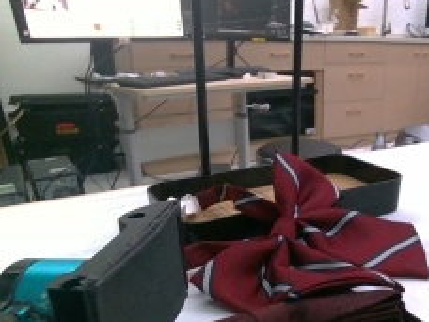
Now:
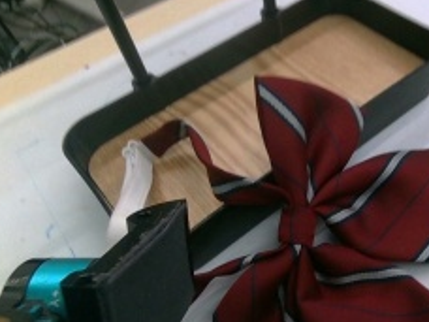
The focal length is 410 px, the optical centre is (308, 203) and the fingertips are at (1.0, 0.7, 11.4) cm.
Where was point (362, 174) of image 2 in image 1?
[332, 213]
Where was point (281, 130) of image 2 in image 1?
[284, 177]
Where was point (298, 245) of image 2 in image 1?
[282, 236]
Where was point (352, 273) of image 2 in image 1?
[316, 262]
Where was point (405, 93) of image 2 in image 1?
[374, 196]
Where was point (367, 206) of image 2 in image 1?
[334, 234]
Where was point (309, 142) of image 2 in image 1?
[301, 191]
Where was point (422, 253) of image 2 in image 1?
[368, 262]
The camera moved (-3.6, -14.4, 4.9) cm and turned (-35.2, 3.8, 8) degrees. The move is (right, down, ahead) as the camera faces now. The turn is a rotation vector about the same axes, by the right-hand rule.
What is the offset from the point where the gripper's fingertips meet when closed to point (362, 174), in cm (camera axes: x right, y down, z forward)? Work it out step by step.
Same point in image 1: (332, 213)
Lens distortion: small
Corrected for the turn = (332, 213) rotated by (35.2, -3.8, -8) degrees = (287, -73)
Parallax in y = -73 - 174 = -247 px
Pixels from centre = -73 - 203 = -276 px
Depth = (focal length × move down - pixels from centre × move ahead) / parallax = (410 × (-14.4) - (-276) × 4.9) / (-247) = (-5904 - (-1352.4)) / (-247) = -4551.6 / (-247) = 18.4 cm
Right of the camera = (x - centre x) × depth / focal length = (362 - 308) × 18.4 / 410 = 2.4 cm
Down from the camera = (y - centre y) × depth / focal length = (174 - 203) × 18.4 / 410 = -1.3 cm
Offset = (right, down, depth) - fingertips = (2.4, -1.3, 18.4) - (1.0, 0.7, 11.4) = (1.4, -2.0, 7.0) cm
Would closing now pinch that exact spot? no
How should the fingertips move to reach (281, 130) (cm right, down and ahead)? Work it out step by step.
Same point in image 1: (284, 177)
Lens distortion: small
Corrected for the turn = (284, 177) rotated by (35.2, -3.8, -8) degrees = (219, -120)
Parallax in y = -120 - 130 = -250 px
Pixels from centre = -120 - 203 = -323 px
Depth = (focal length × move down - pixels from centre × move ahead) / parallax = (410 × (-14.4) - (-323) × 4.9) / (-250) = (-5904 - (-1582.7)) / (-250) = -4321.3 / (-250) = 17.3 cm
Right of the camera = (x - centre x) × depth / focal length = (281 - 308) × 17.3 / 410 = -1.1 cm
Down from the camera = (y - centre y) × depth / focal length = (130 - 203) × 17.3 / 410 = -3.1 cm
Offset = (right, down, depth) - fingertips = (-1.1, -3.1, 17.3) - (1.0, 0.7, 11.4) = (-2.1, -3.8, 5.9) cm
Would closing now pinch that exact spot? no
